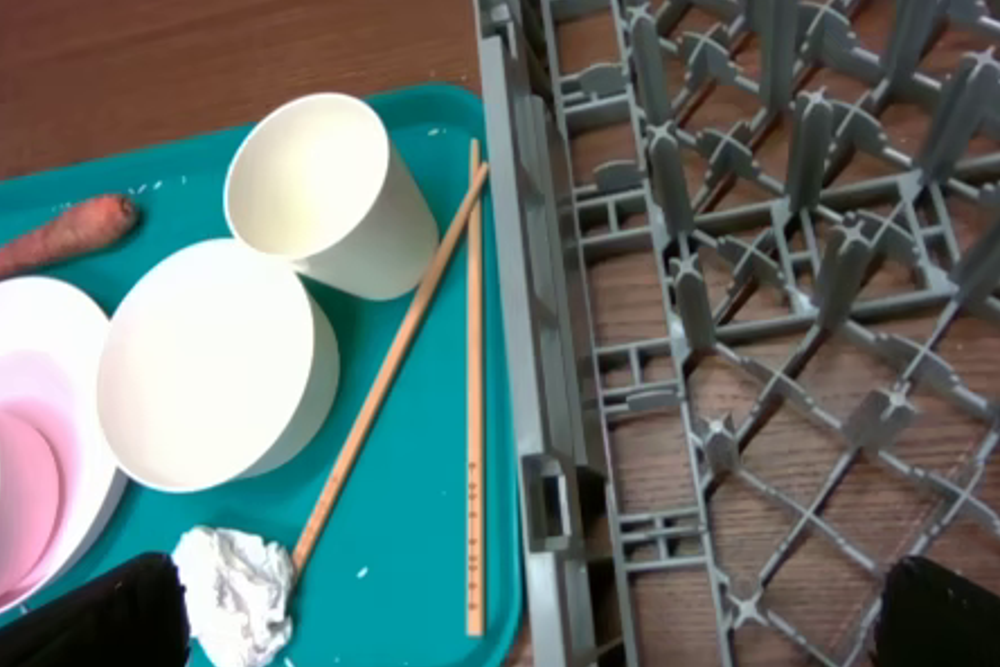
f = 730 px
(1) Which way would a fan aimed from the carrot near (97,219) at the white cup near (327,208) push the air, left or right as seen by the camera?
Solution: right
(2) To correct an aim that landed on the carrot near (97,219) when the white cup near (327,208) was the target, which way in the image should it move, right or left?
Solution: right
